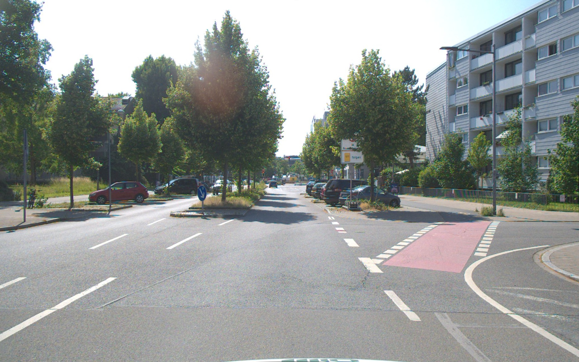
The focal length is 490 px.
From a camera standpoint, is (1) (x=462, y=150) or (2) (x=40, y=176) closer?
(1) (x=462, y=150)

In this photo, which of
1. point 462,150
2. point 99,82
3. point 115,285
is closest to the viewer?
point 115,285

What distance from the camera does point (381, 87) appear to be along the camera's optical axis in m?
25.3

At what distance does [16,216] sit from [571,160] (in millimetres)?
26661

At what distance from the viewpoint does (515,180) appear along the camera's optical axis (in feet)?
111

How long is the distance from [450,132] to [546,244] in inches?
1580

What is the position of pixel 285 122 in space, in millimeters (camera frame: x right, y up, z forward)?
(-504, 2956, 27269)

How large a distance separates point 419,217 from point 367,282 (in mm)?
14351

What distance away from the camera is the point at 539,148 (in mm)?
37354

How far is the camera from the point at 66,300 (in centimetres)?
591

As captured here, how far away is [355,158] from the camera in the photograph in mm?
25874

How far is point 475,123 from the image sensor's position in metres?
46.1

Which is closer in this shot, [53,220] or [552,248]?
[552,248]

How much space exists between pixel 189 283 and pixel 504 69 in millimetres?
42632

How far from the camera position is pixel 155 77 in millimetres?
79348

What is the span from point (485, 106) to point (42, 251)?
4492 cm

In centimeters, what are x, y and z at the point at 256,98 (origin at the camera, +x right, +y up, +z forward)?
(-209, 415, 2675)

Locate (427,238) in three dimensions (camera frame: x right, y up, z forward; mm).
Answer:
(3557, -1526, 13008)

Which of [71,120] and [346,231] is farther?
[71,120]

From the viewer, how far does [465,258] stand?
32.6 ft

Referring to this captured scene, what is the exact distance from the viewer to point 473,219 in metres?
19.8

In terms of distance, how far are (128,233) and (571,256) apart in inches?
432

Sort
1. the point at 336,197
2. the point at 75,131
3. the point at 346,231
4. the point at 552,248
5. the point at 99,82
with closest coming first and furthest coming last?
the point at 552,248
the point at 346,231
the point at 75,131
the point at 99,82
the point at 336,197
